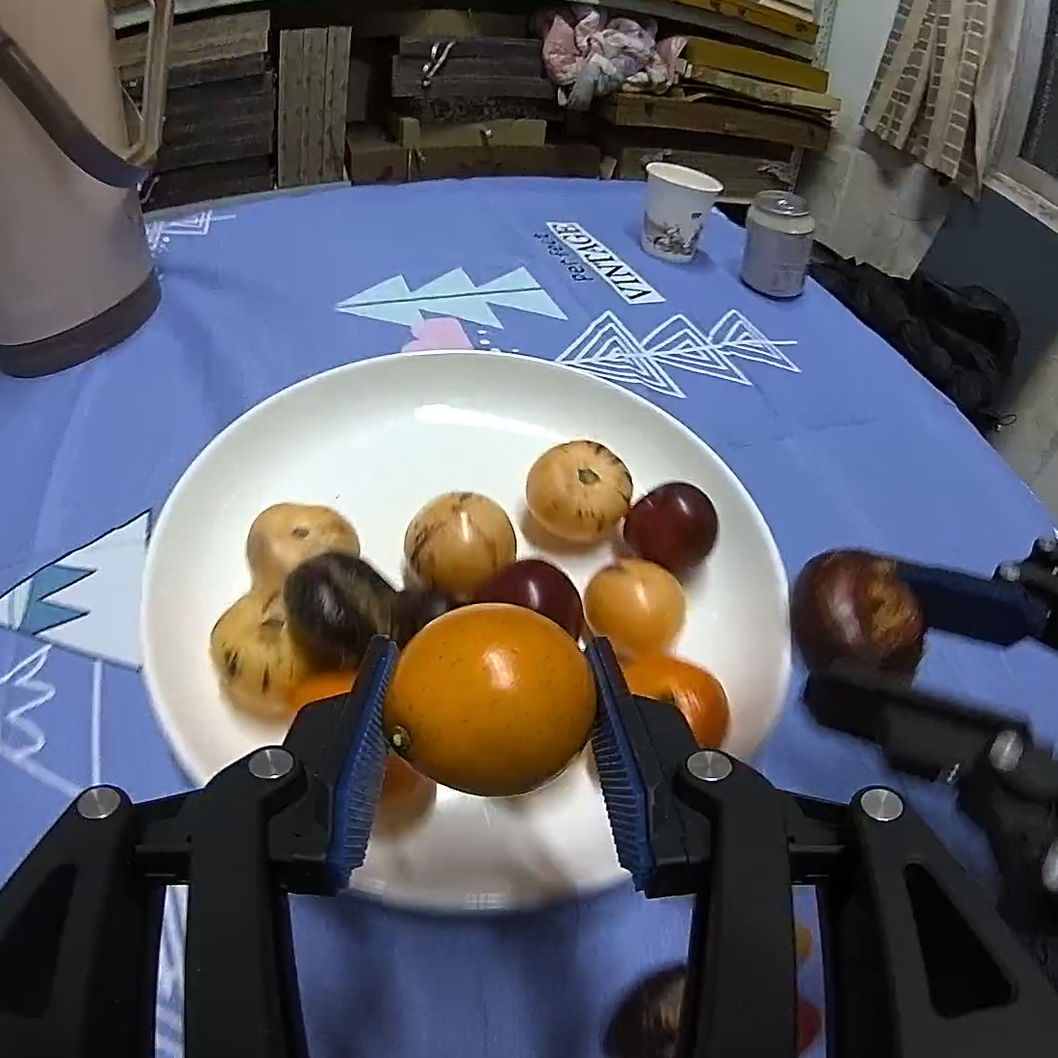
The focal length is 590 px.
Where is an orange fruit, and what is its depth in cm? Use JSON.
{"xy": [491, 700], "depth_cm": 9.2}
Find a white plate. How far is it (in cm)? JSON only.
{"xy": [452, 407], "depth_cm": 30.4}
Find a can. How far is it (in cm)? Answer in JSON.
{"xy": [776, 245], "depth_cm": 44.5}
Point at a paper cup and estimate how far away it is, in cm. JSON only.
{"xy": [678, 214], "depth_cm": 47.6}
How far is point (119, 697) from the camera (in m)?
0.197
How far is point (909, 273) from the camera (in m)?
1.250
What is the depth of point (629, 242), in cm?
53.0
